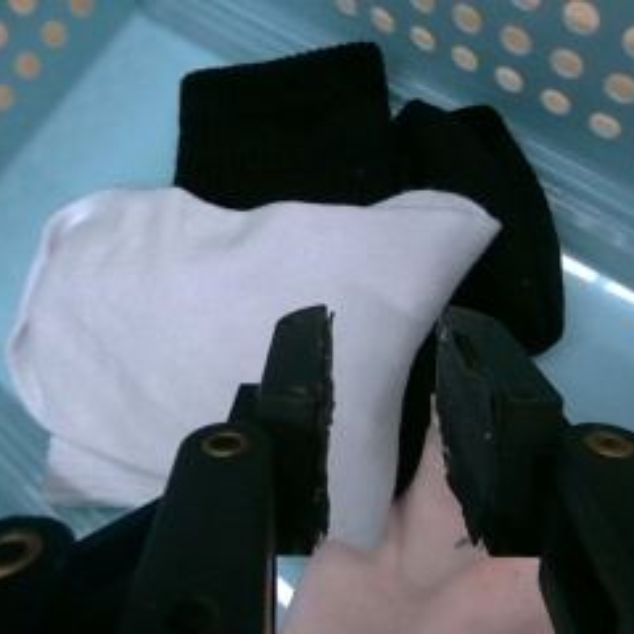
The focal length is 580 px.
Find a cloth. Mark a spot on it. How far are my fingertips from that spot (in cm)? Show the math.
Where the fingertips would meet: pixel (379, 360), depth ≈ 11.2 cm
Cloth: pixel (283, 117), depth ≈ 18.0 cm
Forward = object depth - fingertip depth = 18.0 - 11.2 = 6.8 cm
Right of the fingertips ≈ -2.4 cm
Down from the fingertips ≈ -7.1 cm
Straight-line distance = sqrt(forward^2 + right^2 + down^2) = sqrt(6.8^2 + (-2.4)^2 + (-7.1)^2) = 10.1 cm
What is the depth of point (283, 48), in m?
0.203
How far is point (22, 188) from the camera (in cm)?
21.5
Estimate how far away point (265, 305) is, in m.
0.144
